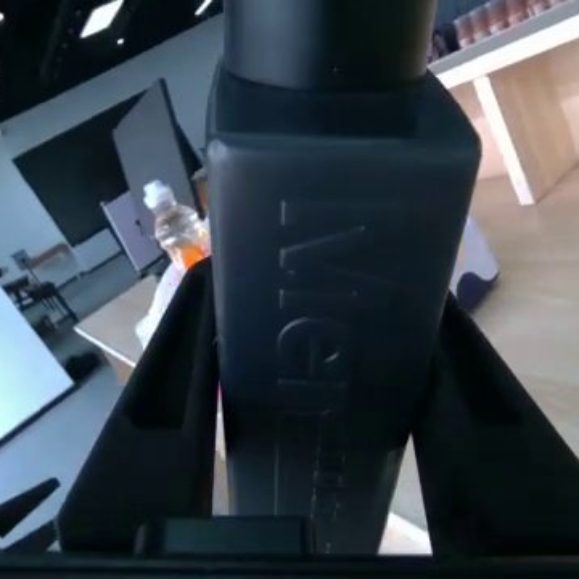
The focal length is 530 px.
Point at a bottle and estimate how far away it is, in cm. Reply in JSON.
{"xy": [180, 232], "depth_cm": 74.5}
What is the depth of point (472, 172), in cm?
6.5
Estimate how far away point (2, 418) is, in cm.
375.8
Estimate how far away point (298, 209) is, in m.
0.068
